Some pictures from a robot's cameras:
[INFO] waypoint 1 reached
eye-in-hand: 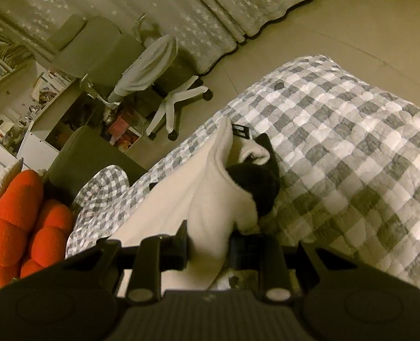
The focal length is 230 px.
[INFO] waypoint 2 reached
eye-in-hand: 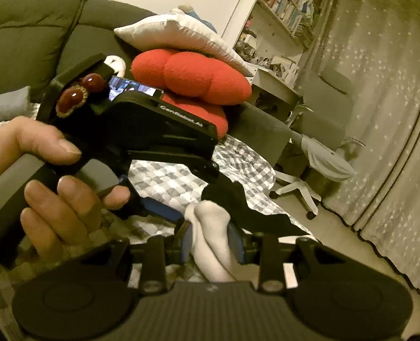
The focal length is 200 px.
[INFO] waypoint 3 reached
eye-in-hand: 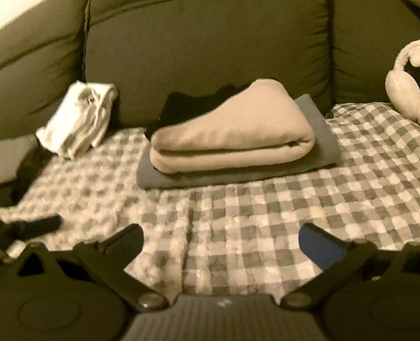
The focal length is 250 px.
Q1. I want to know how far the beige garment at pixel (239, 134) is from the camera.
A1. 29.0 centimeters.

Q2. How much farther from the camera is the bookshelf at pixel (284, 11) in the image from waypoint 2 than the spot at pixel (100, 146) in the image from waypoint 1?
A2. 52.7 centimeters.

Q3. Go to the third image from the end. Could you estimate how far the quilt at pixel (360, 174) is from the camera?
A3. 14.6 centimeters.

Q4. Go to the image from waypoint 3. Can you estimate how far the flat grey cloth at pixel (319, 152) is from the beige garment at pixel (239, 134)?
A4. 11.4 centimeters.

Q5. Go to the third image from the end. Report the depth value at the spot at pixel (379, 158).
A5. 14.0 centimeters.

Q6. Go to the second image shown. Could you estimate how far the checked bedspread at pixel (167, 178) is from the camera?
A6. 33.7 centimeters.

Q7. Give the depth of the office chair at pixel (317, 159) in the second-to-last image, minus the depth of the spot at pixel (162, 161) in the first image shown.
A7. 76.9 centimeters.

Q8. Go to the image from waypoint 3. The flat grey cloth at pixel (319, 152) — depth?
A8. 30.9 centimeters.

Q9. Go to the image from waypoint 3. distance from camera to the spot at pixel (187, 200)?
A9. 32.5 centimeters.

